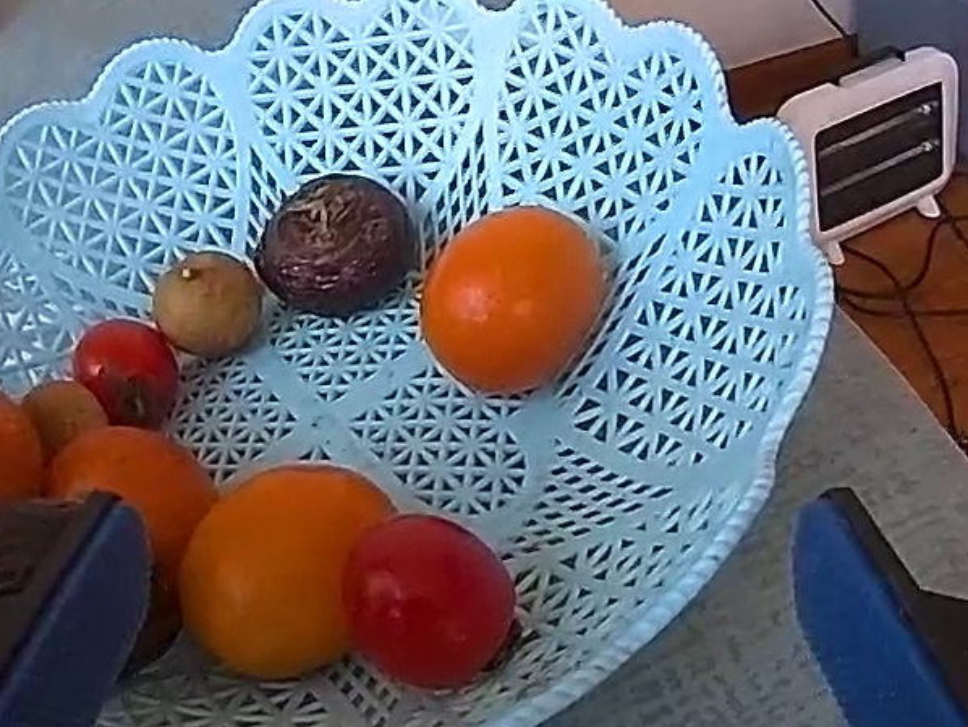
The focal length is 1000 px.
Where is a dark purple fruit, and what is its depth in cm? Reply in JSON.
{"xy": [337, 243], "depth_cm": 23.8}
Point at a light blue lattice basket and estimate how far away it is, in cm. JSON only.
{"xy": [636, 89], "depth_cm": 22.6}
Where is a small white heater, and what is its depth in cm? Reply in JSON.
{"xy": [879, 138], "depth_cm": 125.7}
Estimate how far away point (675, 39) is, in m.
0.213
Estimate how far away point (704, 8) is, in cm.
150.9
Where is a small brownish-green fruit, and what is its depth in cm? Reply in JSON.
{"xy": [208, 300], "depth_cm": 23.4}
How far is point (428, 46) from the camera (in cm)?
26.2
